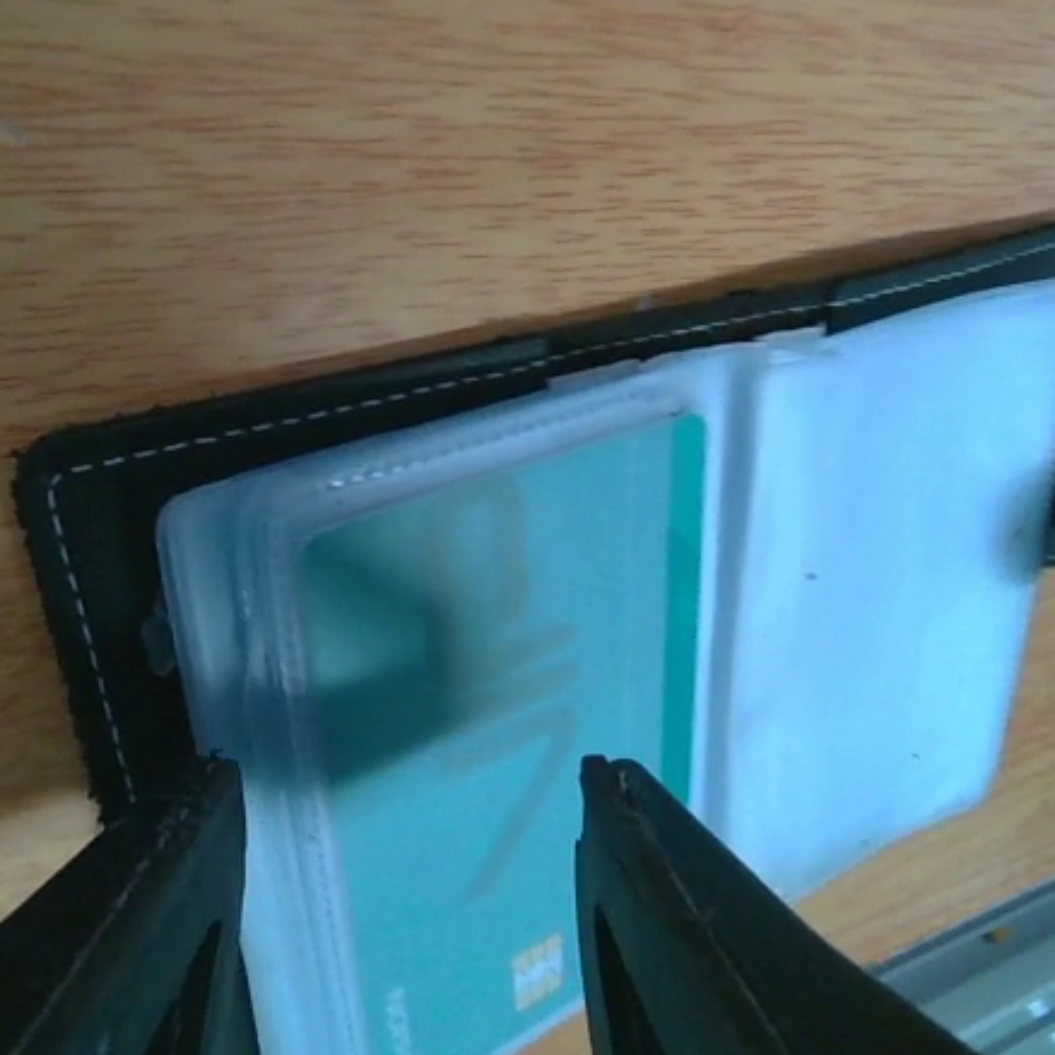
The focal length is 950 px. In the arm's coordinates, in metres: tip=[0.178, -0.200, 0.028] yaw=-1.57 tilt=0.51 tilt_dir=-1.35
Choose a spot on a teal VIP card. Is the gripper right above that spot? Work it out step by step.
Teal VIP card: pixel (499, 622)
Spot straight below the gripper: (372, 762)
Offset right in the picture ≈ 0.016 m
Offset up in the picture ≈ 0.014 m
Picture right, in the arm's axes = (cos(yaw), sin(yaw)) = (cos(-1.57), sin(-1.57)) = (0.001, -1.000)
Picture up, in the arm's axes = (-sin(yaw), cos(yaw)) = (1.000, 0.001)
Move = offset right × picture right + offset up × picture up = 0.016 × (0.001, -1.000) + 0.014 × (1.000, 0.001) = (0.014, -0.016) m
Target = tip + move = (0.178, -0.200) + (0.014, -0.016) = (0.192, -0.216) m
Length of the move = √(0.014² + (-0.016)²) = 0.021 m
Lined up (within 0.02 m)? 0.021 ≥ 0.02, so no
